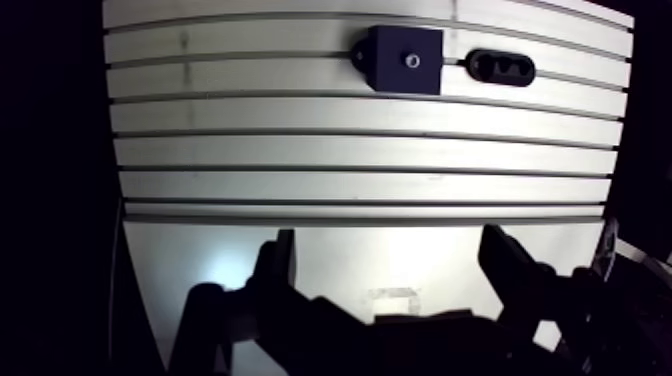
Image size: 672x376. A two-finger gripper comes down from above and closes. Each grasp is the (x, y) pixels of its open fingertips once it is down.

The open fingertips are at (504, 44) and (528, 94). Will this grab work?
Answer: Yes

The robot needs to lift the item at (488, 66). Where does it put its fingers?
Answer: [[502, 91], [505, 48]]

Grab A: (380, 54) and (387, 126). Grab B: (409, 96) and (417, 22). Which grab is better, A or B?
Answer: B

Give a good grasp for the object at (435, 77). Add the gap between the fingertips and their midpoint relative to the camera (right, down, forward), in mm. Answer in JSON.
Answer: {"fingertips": [[394, 97], [396, 20]], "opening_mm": 90, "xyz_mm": [85, -151, 414]}

